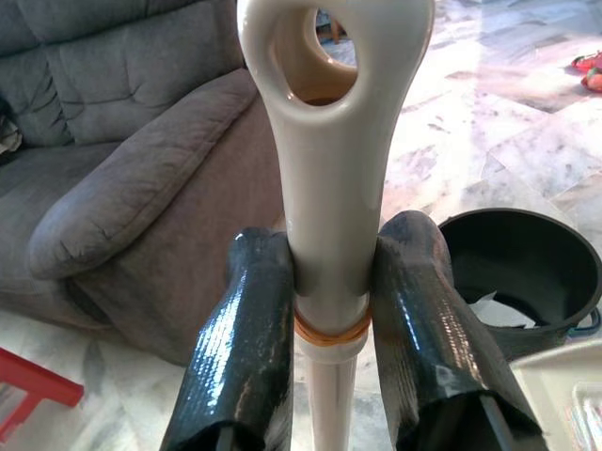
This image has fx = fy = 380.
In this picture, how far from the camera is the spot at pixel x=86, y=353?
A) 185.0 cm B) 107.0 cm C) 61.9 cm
B
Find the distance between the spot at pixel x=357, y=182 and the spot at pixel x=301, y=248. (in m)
0.022 m
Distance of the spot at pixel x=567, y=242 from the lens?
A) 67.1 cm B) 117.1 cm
A
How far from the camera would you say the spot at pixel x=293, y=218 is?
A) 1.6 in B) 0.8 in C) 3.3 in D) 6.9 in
C
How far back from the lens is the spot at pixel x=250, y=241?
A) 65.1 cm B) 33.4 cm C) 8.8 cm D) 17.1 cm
C
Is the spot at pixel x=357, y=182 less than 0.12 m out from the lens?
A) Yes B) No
A
